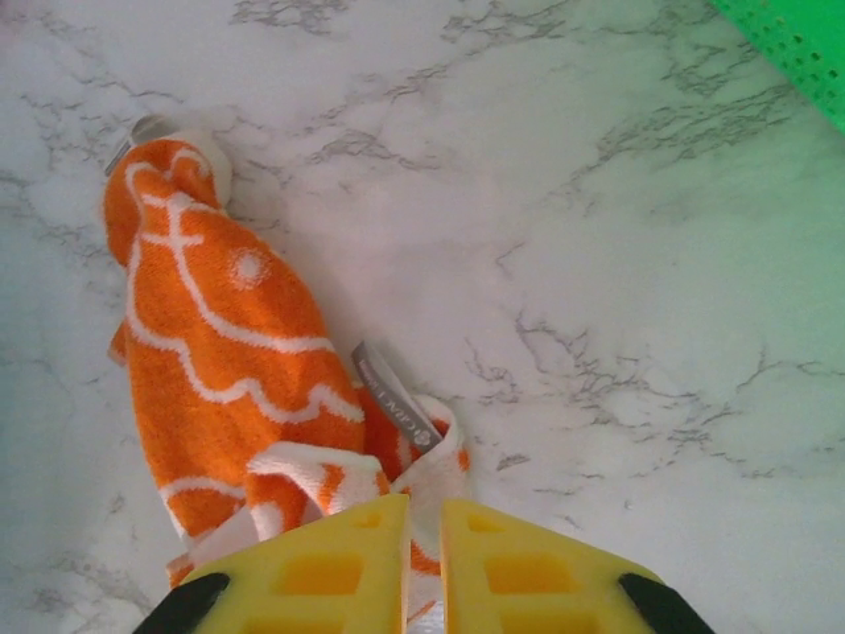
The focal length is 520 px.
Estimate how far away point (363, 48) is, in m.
0.24
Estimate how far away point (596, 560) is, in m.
0.07
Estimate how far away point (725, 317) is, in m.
0.20
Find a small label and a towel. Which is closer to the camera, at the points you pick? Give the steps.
Small label: at (398, 403), depth ≈ 22.7 cm
Towel: at (285, 465), depth ≈ 20.6 cm
Compare the depths: 20.6 < 22.7
Answer: towel
